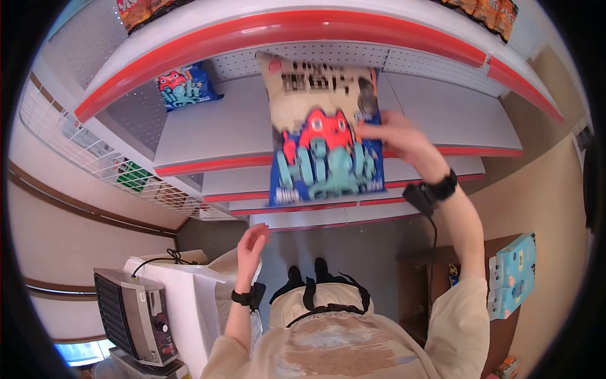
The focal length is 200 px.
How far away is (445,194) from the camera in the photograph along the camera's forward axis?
254 mm

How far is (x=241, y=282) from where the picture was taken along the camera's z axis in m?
0.400

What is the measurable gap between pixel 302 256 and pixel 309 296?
3.201ft

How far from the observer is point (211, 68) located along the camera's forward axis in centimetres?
46.8

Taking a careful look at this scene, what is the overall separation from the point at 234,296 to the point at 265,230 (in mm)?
189

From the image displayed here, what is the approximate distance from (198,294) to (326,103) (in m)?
0.696

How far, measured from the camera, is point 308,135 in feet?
0.799

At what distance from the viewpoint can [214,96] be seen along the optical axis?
454 millimetres

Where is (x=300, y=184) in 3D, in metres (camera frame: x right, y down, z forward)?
(-0.004, 0.001, 0.267)

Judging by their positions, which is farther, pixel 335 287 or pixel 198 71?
pixel 335 287

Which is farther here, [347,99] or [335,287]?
[335,287]

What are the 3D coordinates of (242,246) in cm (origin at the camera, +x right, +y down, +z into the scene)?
(-14.2, 14.8, 43.3)

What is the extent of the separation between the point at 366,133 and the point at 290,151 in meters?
0.117

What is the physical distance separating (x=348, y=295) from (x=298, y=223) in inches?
38.38

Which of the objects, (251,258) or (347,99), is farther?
(251,258)

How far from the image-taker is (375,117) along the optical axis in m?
0.283

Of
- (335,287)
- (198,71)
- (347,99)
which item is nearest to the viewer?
(347,99)

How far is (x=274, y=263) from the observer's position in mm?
1380

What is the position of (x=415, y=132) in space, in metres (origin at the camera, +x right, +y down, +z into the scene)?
(0.166, -0.076, 0.247)

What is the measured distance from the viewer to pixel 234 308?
0.383 meters

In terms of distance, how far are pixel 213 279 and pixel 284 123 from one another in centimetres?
62.0

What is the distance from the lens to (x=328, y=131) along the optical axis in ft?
0.799

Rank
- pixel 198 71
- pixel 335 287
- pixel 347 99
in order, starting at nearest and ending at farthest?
pixel 347 99 < pixel 198 71 < pixel 335 287
